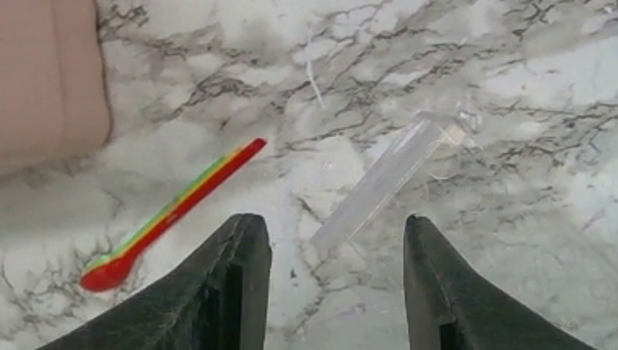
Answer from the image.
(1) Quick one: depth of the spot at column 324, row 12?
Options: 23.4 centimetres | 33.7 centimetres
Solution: 33.7 centimetres
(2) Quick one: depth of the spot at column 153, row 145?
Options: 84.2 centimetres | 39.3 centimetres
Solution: 39.3 centimetres
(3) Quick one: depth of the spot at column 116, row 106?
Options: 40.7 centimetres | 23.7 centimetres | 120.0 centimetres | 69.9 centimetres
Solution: 40.7 centimetres
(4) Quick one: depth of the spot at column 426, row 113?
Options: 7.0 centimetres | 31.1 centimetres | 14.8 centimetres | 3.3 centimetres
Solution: 31.1 centimetres
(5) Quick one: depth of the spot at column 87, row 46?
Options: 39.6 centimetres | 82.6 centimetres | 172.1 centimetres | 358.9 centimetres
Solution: 39.6 centimetres
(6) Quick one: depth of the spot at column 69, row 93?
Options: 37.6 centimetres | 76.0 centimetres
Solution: 37.6 centimetres
